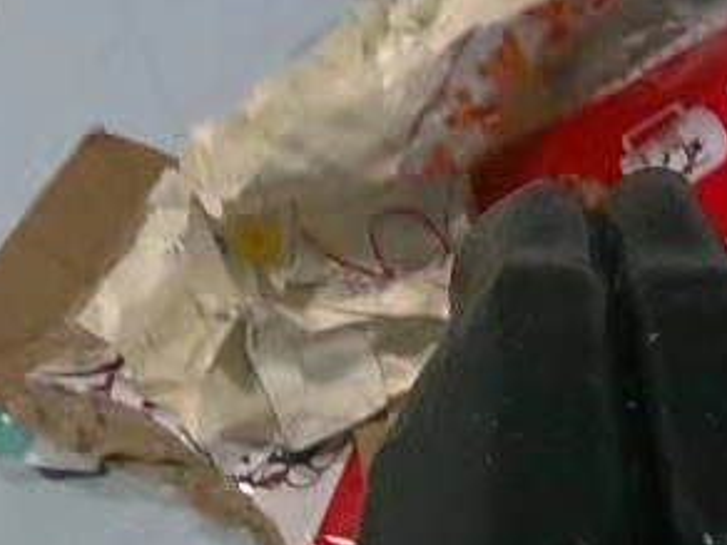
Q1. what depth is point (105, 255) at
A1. Roughly 27.4cm.

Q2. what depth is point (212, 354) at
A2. Roughly 21.0cm.

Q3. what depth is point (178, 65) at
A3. Roughly 36.5cm.

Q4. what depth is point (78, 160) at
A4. Roughly 28.6cm.

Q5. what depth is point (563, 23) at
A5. Roughly 17.4cm.

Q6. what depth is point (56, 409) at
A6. Roughly 24.7cm.

